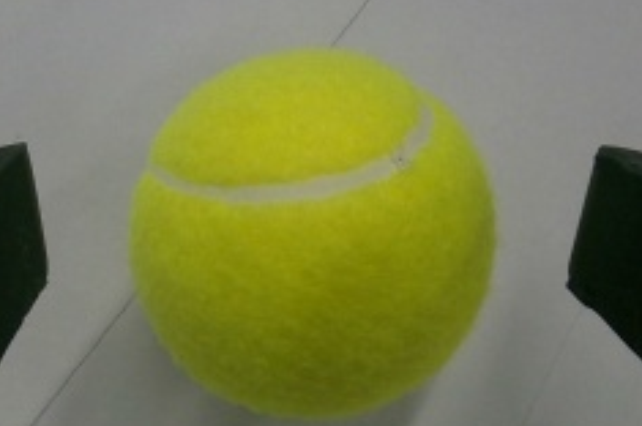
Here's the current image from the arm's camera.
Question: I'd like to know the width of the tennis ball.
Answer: About 5.8cm.

